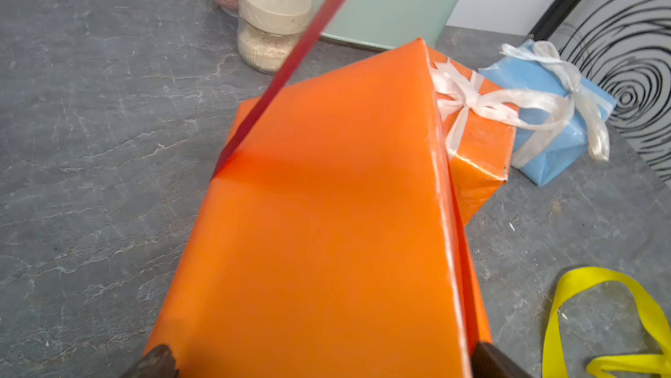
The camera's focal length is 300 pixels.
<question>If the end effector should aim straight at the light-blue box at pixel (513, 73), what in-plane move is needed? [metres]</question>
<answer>right: 0.227; up: 0.037</answer>
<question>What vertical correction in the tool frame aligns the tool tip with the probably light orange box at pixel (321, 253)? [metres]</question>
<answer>up: 0.022</answer>
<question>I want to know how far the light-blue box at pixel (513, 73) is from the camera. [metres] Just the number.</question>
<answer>0.353</answer>
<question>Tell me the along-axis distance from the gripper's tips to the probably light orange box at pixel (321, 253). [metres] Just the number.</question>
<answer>0.019</answer>
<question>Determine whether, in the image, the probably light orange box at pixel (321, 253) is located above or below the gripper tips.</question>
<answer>above</answer>
